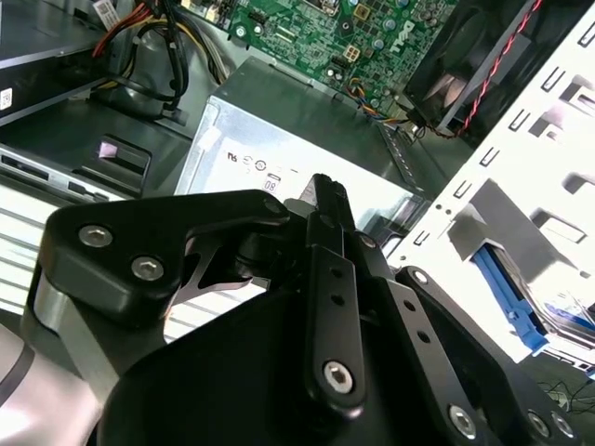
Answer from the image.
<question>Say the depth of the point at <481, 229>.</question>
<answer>15.1 inches</answer>
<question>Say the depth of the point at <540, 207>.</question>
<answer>15.6 inches</answer>
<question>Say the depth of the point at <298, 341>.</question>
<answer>2.8 inches</answer>
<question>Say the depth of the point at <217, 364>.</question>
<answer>2.6 inches</answer>
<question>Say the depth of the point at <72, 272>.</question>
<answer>2.8 inches</answer>
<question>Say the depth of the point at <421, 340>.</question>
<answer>3.1 inches</answer>
